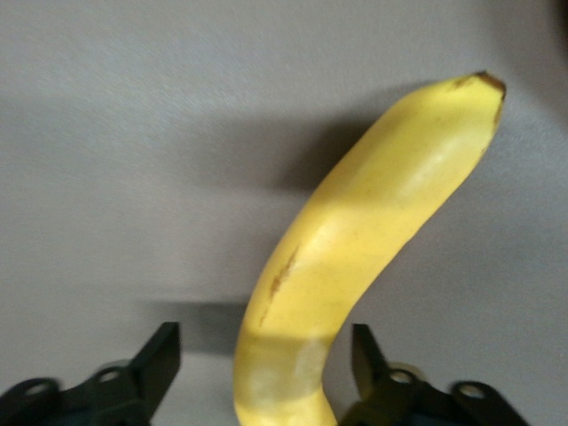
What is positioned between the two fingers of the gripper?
A banana

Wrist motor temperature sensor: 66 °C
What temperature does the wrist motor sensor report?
The wrist motor sensor reports a temperature of 66 °C.

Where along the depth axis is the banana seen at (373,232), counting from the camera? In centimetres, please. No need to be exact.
Approximately 12 cm.

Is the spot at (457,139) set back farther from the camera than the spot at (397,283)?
No.

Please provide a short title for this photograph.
Banana Between Gripper Fingers

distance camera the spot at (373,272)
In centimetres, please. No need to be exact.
Approximately 12 cm.

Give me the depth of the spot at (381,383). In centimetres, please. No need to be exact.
Approximately 11 cm.

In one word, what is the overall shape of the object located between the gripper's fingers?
Curved

